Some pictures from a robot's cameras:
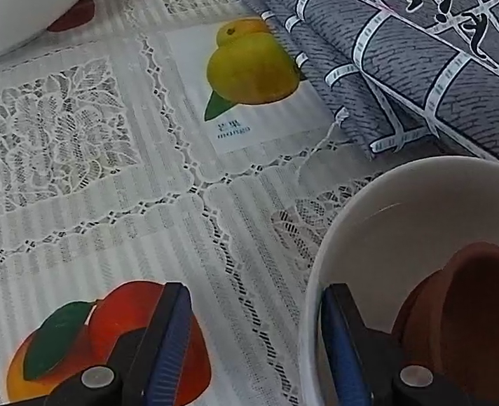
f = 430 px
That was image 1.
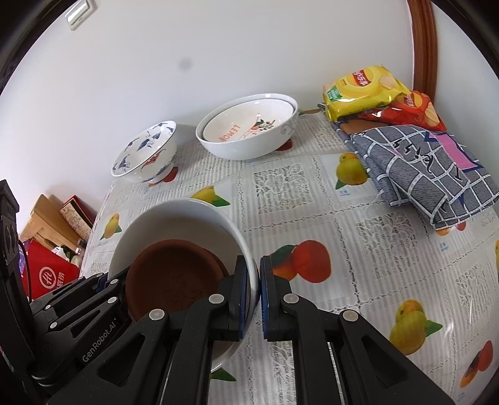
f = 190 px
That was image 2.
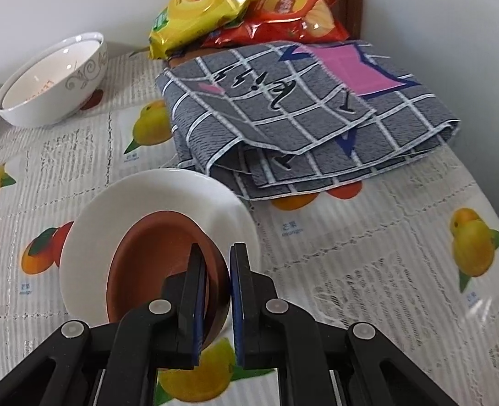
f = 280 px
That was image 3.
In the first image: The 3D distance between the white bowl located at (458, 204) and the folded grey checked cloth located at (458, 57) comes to 62 mm.
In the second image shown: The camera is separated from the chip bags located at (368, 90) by 257 mm.
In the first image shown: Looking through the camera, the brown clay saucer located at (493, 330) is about 124 mm away.
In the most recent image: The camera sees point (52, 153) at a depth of 280 mm.
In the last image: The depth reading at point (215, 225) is 174 mm.
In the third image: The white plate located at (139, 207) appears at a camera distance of 183 mm.
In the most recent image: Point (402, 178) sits 232 mm from the camera.
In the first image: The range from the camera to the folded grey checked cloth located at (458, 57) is 154 mm.
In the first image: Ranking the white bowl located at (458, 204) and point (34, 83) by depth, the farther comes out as point (34, 83).
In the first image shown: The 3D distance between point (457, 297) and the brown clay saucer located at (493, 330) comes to 20 mm.
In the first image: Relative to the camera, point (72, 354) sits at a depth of 151 mm.
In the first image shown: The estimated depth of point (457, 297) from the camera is 125 mm.
